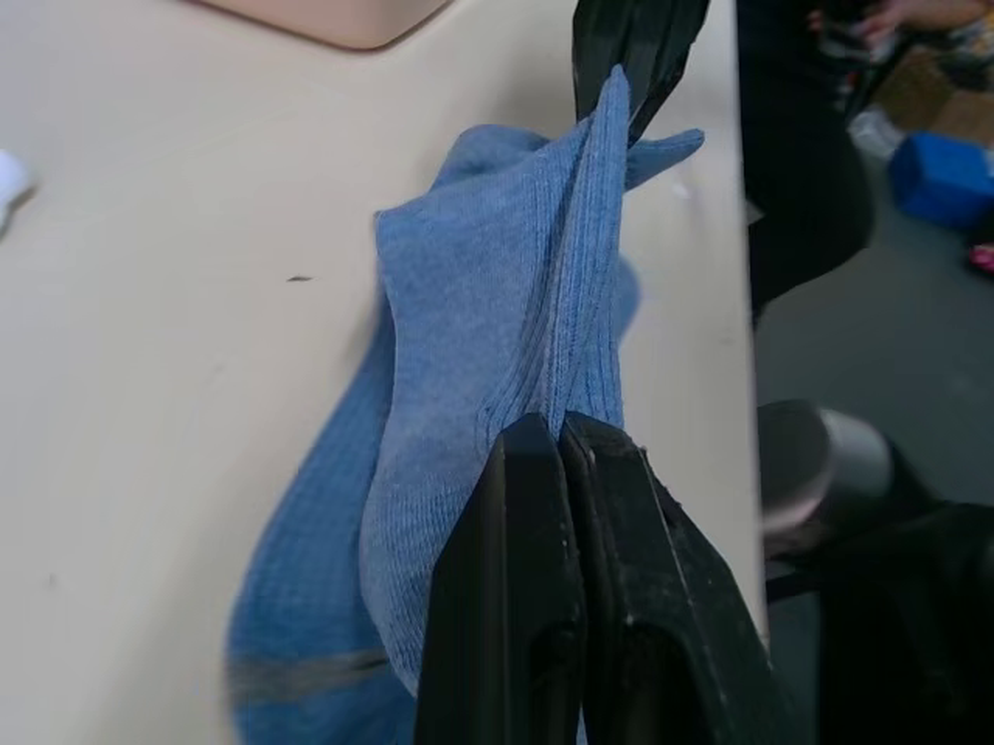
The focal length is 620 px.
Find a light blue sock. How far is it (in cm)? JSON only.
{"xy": [499, 264], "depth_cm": 14.7}
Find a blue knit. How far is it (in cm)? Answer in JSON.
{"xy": [513, 294], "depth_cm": 13.8}
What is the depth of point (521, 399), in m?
0.12
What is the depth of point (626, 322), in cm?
22.2
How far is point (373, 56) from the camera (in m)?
0.34
